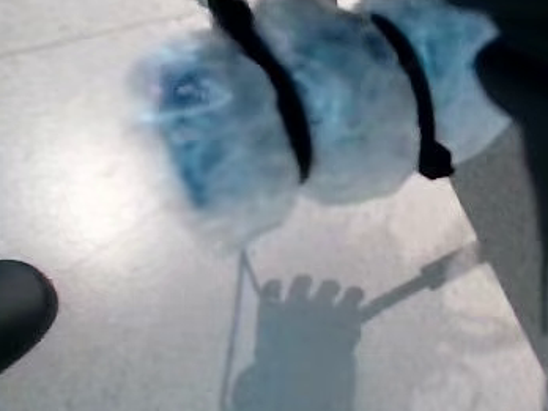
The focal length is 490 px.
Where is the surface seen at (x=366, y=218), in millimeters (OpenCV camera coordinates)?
(83, 11, 443)

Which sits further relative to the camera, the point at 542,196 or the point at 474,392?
the point at 474,392

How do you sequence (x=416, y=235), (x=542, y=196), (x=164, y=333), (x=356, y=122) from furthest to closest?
1. (x=416, y=235)
2. (x=164, y=333)
3. (x=356, y=122)
4. (x=542, y=196)

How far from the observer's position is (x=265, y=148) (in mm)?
117

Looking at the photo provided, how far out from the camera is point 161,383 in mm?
382

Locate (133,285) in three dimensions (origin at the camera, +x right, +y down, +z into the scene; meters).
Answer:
(-0.105, 0.062, 0.402)

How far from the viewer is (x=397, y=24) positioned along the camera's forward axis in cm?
12.7

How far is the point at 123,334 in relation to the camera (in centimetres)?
39.0

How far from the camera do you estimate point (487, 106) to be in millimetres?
129

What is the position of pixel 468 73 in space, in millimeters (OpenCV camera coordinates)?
(50, -34, 123)

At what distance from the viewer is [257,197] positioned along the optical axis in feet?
0.398

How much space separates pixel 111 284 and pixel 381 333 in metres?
0.218

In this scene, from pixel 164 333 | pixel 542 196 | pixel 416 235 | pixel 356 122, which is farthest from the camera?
pixel 416 235

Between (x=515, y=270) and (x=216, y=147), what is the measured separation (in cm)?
42.0

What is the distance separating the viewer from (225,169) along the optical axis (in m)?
0.117

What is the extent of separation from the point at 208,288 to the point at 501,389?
273 millimetres

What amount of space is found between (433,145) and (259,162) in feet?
0.154

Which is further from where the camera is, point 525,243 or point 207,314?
point 525,243

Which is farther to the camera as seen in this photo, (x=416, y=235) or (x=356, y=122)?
(x=416, y=235)

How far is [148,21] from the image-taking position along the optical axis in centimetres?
47.7

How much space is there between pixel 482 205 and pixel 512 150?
0.244ft

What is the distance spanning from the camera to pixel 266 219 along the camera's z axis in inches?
5.05

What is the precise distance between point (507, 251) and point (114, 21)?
41.2 centimetres
